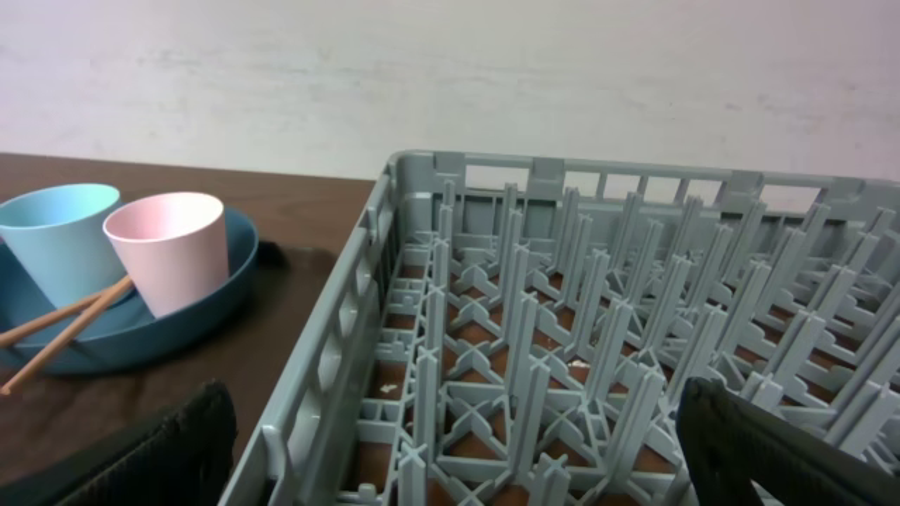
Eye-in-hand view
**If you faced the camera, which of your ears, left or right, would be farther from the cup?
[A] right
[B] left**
B

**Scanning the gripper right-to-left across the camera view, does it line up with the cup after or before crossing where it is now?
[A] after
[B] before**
A

